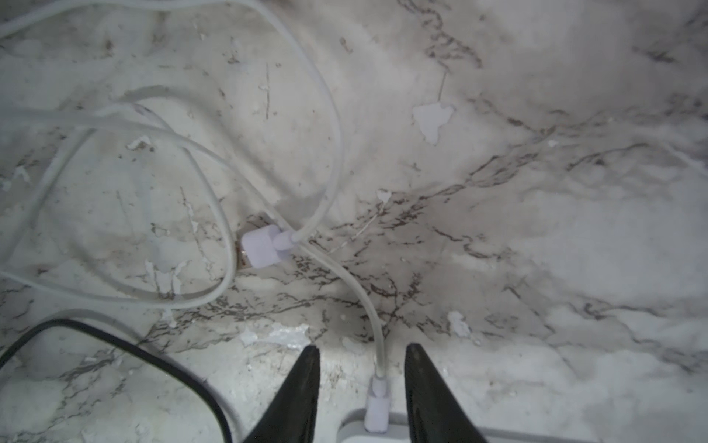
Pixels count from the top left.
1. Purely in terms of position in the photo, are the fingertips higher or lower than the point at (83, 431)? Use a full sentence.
The fingertips are higher in the photo.
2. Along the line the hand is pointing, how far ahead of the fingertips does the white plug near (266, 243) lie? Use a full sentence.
The remaining forward travel before the fingers are even with the white plug near (266, 243) is 2.6 cm.
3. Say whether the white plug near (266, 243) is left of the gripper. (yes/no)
Yes.
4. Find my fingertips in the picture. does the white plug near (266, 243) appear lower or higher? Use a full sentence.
The white plug near (266, 243) is higher in the picture.
